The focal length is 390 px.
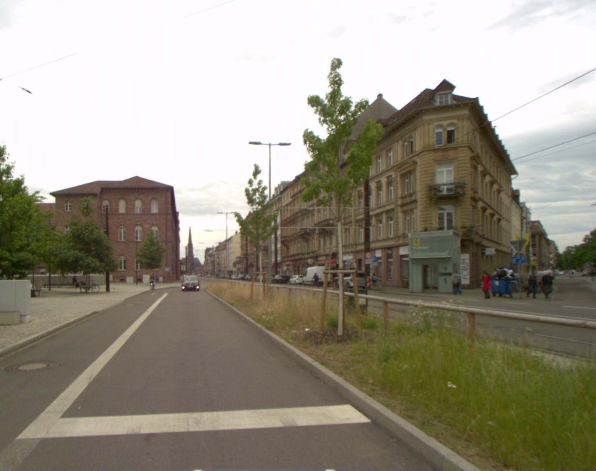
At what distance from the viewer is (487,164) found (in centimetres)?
4795

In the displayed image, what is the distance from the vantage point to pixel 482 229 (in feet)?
143

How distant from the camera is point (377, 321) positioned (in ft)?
33.4

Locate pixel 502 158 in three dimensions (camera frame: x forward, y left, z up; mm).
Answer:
(56166, -23235, 8842)

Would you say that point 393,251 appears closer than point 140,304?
No

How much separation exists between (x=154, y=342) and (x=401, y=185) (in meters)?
35.7

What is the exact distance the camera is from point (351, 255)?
52.2 metres

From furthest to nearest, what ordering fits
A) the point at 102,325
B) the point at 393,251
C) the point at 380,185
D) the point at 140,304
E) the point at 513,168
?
1. the point at 513,168
2. the point at 380,185
3. the point at 393,251
4. the point at 140,304
5. the point at 102,325

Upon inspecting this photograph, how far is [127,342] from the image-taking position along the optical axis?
28.6 ft

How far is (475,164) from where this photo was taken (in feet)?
127

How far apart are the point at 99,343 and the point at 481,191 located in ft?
136

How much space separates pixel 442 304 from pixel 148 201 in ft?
181

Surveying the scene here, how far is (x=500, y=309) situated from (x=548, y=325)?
561 cm

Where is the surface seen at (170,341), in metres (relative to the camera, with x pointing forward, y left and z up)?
(9.04, 3.14, -2.59)

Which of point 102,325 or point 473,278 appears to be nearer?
point 102,325

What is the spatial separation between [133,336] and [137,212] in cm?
5974

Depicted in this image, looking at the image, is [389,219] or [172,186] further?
[172,186]

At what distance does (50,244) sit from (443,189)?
110 ft

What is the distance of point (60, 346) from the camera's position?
802 centimetres

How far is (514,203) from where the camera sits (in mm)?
69531

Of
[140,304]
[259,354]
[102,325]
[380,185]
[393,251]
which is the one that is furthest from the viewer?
[380,185]

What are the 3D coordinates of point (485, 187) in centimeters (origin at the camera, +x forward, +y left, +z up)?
(4567, -1762, 440)

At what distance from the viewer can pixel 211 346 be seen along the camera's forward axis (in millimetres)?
8562
